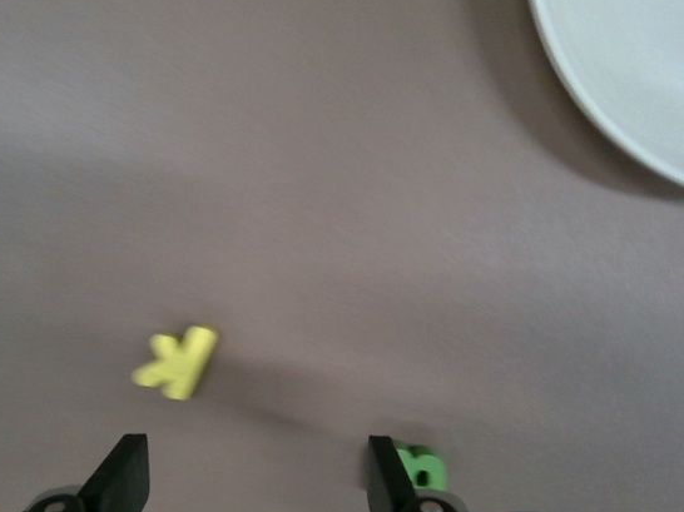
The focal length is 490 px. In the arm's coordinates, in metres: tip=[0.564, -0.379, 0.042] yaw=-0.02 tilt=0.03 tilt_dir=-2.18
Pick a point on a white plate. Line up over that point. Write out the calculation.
White plate: at (613, 35)
Going straight down, the gripper lands at: (265, 419)
Error right in the picture ≈ 0.132 m
Error up in the picture ≈ 0.149 m
Picture right, in the arm's axes = (cos(yaw), sin(yaw)) = (cos(-0.02), sin(-0.02)) = (1.000, -0.020)
Picture up, in the arm's axes = (-sin(yaw), cos(yaw)) = (0.020, 1.000)
Move = error right * picture right + error up * picture up = 0.132 * (1.000, -0.020) + 0.149 * (0.020, 1.000) = (0.135, 0.146) m
Goal = tip + move = (0.564, -0.379) + (0.135, 0.146) = (0.699, -0.233) m
Distance to move = sqrt(0.135^2 + 0.146^2) = 0.199 m
Lined up before moving (within 0.02 m)? 0.199 >= 0.02, so no
